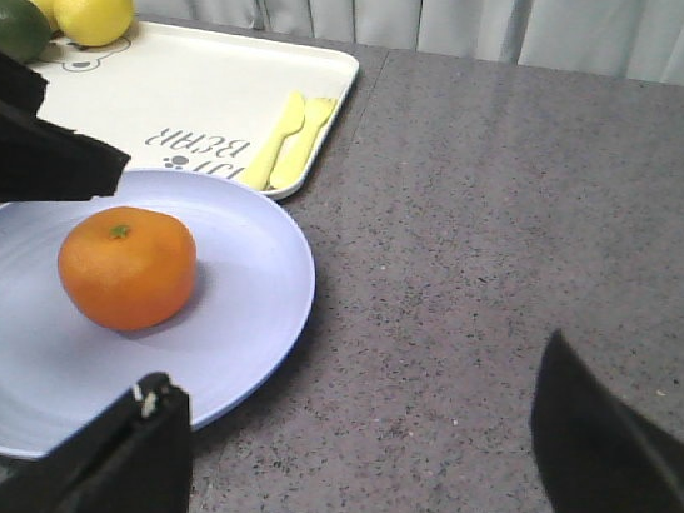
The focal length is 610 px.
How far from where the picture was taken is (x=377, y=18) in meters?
0.677

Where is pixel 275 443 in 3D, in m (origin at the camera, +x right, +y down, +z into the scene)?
(-0.034, 0.096, 0.320)

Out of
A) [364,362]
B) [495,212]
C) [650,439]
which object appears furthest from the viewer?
[495,212]

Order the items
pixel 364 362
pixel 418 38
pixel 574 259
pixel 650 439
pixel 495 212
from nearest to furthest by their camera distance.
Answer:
pixel 650 439 → pixel 364 362 → pixel 574 259 → pixel 495 212 → pixel 418 38

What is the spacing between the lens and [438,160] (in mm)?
524

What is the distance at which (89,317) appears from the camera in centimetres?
34.4

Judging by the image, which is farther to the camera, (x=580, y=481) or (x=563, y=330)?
(x=563, y=330)

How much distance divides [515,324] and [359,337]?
99 millimetres

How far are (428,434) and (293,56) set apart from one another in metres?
0.454

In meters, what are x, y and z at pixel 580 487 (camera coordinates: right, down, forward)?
(0.037, 0.035, 0.096)

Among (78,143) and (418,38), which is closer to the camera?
(78,143)

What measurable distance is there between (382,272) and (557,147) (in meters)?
0.238

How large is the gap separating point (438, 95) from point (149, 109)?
10.94 inches

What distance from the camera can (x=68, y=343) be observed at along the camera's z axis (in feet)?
1.180

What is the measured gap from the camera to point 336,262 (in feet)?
1.391

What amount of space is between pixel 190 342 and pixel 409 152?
265 millimetres

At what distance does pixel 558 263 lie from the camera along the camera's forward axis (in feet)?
1.422

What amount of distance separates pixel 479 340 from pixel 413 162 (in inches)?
7.75

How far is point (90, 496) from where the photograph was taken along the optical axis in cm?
7.9

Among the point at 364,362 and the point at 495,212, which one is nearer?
the point at 364,362

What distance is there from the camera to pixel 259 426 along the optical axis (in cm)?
32.7

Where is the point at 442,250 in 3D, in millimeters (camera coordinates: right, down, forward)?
(71, -4, 437)

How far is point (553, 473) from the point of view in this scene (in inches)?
4.19
